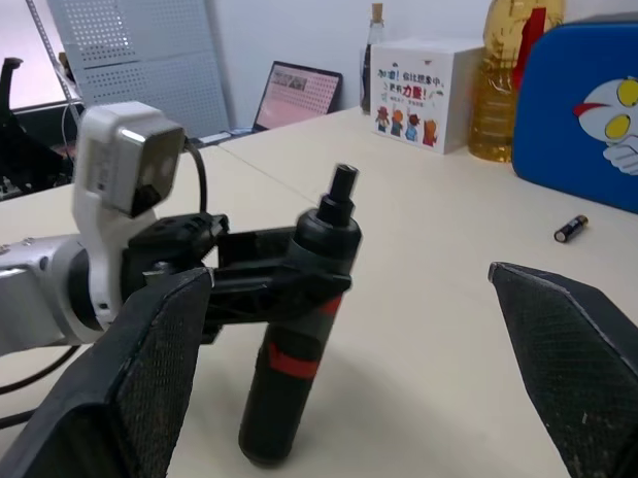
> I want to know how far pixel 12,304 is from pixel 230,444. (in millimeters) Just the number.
152
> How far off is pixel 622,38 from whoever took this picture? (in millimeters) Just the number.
423
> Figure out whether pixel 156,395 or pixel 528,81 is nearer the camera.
pixel 156,395
